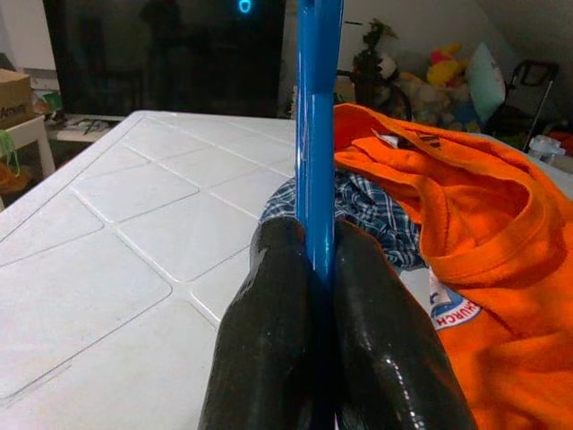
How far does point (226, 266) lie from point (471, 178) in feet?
0.683

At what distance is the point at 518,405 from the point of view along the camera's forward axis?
0.589 ft

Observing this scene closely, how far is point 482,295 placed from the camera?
232 millimetres

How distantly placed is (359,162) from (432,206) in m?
0.082

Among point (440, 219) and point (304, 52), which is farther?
point (440, 219)

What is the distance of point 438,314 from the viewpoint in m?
0.242

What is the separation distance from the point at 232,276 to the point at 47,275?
5.41 inches

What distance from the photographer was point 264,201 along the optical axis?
420 millimetres

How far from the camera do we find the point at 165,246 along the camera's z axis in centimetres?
31.8

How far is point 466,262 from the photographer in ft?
0.770

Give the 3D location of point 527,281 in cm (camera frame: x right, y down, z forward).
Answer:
(15.0, 4.2, 22.6)

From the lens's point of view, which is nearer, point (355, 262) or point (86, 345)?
point (355, 262)

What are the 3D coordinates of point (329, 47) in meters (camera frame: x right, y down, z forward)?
(0.010, -0.040, 0.087)

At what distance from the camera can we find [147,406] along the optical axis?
0.186 meters

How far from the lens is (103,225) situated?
1.124 ft

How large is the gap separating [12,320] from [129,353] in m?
0.083

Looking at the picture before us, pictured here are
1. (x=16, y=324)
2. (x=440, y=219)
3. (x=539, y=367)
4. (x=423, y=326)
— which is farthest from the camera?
(x=440, y=219)

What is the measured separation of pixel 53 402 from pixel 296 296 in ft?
0.618

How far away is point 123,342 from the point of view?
22.0cm

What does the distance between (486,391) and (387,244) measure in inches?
5.33

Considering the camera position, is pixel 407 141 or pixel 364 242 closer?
pixel 364 242

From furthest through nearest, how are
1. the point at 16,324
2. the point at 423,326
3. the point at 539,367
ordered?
the point at 16,324
the point at 539,367
the point at 423,326

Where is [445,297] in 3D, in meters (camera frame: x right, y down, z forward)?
(0.107, 0.057, 0.247)
